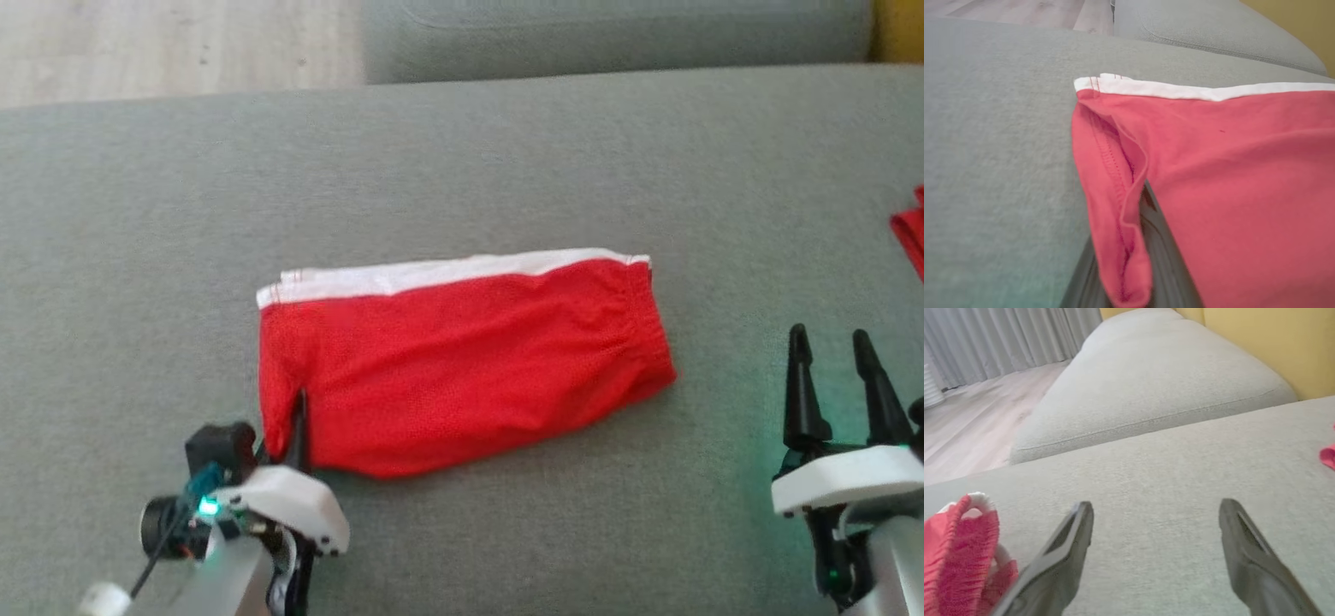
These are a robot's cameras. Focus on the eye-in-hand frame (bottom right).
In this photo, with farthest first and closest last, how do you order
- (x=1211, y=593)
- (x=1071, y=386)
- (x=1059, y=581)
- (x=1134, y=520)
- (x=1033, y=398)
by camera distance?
(x=1033, y=398) > (x=1071, y=386) > (x=1134, y=520) > (x=1211, y=593) > (x=1059, y=581)

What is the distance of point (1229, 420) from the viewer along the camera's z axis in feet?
1.274

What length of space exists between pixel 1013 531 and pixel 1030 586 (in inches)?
7.94

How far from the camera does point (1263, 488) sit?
9.14 inches

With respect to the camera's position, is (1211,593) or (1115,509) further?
(1115,509)

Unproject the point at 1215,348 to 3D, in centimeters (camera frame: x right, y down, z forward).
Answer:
(20.7, -27.0, 75.7)

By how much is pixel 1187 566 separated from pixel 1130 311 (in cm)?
247.7

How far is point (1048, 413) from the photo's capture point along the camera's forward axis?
2.119ft

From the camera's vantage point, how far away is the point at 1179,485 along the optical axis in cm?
26.1

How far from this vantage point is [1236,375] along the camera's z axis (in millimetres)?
582

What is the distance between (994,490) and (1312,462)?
1.032 ft

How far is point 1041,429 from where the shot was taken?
60.9 cm

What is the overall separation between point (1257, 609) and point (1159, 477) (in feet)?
0.691

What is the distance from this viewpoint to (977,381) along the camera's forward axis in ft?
12.342

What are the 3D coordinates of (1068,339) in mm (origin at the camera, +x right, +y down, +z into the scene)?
(-648, -1303, 3527)

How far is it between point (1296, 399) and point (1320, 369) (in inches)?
2.47

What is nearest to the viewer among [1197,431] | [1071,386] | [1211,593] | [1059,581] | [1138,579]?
[1059,581]

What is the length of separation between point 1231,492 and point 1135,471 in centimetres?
10.0

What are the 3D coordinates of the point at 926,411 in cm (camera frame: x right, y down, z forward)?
(-186.7, -45.9, 303.8)

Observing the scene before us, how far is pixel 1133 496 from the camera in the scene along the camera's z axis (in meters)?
0.263

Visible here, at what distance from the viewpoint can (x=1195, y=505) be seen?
234 mm

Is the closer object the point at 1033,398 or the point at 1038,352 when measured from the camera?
the point at 1033,398

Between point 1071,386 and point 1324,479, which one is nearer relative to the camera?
point 1324,479
